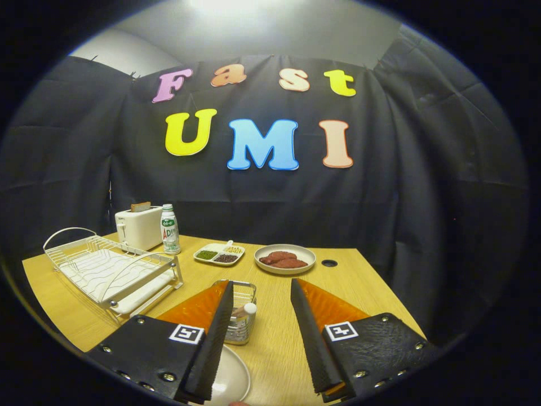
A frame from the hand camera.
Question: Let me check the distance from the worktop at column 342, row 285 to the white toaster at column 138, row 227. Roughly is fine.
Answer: Approximately 67 cm.

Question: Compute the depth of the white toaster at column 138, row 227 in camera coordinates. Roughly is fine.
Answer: Approximately 50 cm.

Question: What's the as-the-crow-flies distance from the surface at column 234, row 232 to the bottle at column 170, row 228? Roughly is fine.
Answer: Approximately 39 cm.

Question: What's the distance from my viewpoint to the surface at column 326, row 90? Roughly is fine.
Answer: Approximately 85 cm.

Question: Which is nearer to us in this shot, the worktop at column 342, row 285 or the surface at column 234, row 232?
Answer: The worktop at column 342, row 285.

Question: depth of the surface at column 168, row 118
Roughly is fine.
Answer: Approximately 82 cm.

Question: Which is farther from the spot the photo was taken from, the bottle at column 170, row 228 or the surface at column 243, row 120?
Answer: The surface at column 243, row 120.

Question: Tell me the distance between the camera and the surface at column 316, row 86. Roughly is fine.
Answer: Approximately 84 cm.

